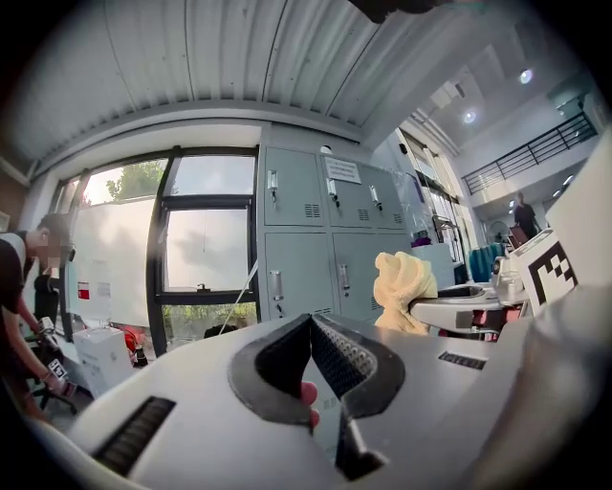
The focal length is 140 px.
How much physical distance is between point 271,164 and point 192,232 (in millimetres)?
938

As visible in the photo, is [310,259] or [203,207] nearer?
[310,259]

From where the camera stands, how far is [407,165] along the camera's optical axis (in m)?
1.921

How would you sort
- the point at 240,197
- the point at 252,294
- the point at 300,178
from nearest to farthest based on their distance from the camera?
the point at 300,178 → the point at 252,294 → the point at 240,197

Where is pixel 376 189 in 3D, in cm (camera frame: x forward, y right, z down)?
(79.8, 42.2, -33.2)

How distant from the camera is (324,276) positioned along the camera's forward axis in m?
0.574

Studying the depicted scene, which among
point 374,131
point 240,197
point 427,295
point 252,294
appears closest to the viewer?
point 427,295

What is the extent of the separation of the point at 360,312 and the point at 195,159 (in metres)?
1.948

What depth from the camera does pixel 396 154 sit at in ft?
6.118

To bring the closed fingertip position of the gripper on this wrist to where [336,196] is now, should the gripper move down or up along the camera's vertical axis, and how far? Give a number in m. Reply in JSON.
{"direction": "up", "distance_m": 0.283}

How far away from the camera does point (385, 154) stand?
174.6 cm

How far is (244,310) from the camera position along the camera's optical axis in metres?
1.117

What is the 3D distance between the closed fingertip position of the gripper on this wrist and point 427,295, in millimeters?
135

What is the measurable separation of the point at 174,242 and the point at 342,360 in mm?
1454

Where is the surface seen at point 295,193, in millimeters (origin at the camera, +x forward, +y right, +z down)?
(610, -52, -223)

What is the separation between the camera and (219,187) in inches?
46.98

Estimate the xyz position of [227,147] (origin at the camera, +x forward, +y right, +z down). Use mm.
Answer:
(1276, -865, -1050)

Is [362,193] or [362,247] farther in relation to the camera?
[362,193]

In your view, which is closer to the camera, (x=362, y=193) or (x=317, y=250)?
(x=317, y=250)

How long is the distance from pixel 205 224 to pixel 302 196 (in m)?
0.957

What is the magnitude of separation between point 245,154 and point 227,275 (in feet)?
4.094

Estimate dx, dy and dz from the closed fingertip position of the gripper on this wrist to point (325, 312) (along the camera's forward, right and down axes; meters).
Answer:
(0.433, 0.067, 0.219)

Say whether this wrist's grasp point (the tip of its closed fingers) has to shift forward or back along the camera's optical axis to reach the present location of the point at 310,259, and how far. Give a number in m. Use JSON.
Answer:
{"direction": "forward", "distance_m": 0.459}

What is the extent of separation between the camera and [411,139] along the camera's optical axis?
3270mm

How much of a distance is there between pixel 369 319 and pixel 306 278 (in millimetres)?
370

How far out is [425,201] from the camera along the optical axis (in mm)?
1799

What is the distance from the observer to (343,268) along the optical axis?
60.9 centimetres
